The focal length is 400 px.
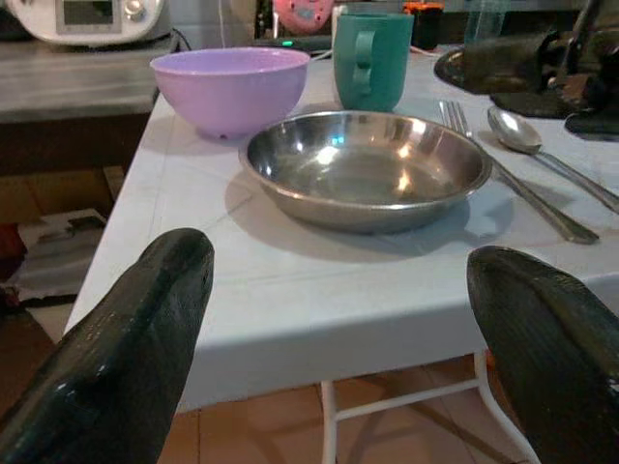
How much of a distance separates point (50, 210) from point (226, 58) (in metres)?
0.841

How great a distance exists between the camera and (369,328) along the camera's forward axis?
0.171 m

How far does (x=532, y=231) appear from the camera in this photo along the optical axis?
8.94 inches

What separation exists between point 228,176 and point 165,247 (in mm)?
213

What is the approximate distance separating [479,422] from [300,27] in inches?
35.57

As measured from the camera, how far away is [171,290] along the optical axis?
73mm

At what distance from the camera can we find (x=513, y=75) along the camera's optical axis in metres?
0.207

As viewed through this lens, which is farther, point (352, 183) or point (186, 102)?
point (186, 102)

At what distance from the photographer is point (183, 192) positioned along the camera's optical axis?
0.270 metres

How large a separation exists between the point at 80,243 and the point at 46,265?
90 mm

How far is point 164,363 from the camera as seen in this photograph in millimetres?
72

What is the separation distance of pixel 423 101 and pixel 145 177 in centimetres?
33.1

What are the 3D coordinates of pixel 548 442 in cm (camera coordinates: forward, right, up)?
(6.9, 4.2, -3.8)

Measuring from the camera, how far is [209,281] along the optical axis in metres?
0.101

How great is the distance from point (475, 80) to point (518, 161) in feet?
0.390

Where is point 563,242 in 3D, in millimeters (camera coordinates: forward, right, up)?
(217, 138, -7)

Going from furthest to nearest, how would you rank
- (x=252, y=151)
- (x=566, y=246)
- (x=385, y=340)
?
(x=252, y=151) → (x=566, y=246) → (x=385, y=340)

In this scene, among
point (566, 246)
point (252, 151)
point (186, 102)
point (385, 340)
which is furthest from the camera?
point (186, 102)

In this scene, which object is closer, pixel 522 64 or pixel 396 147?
pixel 522 64

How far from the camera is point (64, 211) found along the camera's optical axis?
101.6 centimetres

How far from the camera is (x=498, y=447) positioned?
2.707 ft

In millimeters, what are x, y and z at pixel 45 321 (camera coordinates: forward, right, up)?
(908, -620, -213)

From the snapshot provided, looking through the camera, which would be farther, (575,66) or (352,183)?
(352,183)
